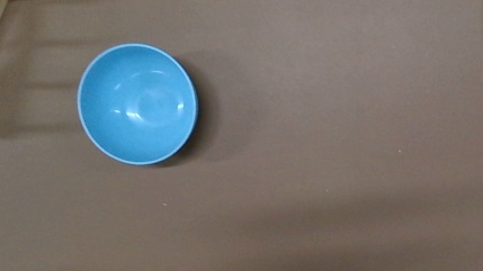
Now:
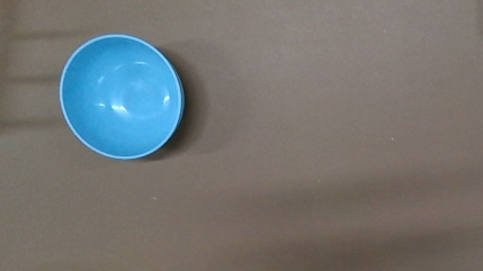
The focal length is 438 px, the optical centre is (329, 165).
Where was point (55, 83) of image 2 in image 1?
[73, 90]
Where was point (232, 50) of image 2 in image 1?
[246, 61]
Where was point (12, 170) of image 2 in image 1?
[26, 173]
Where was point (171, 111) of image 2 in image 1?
[185, 119]
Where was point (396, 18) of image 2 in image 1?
[406, 34]
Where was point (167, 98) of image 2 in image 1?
[181, 106]
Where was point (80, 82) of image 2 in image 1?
[98, 89]
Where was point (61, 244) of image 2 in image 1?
[70, 247]
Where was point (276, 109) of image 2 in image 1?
[287, 119]
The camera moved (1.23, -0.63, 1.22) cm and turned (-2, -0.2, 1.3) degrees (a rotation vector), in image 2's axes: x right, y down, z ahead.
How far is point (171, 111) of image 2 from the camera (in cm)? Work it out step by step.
Match in image 1: (185, 119)
Lens distortion: small
With the camera's turn undone = (185, 119) rotated by (2, 0.2, -1.3) degrees = (185, 107)
Shift in x = 185 - 171 = 14 px
Pixels from centre = 185 - 329 = -144 px
Depth = (focal length * move right - pixels from centre * move ahead) / shift = (438 * 1.23 - (-144) * 1.22) / 14 = (538.74 - (-175.68)) / 14 = 714.42 / 14 = 51.0 cm
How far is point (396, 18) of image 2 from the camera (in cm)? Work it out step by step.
Match in image 1: (406, 34)
Lens distortion: small
With the camera's turn undone = (406, 34) rotated by (2, 0.2, -1.3) degrees = (405, 15)
Shift in x = 405 - 396 = 9 px, too small to triangulate
Depth ~ 50.0 cm
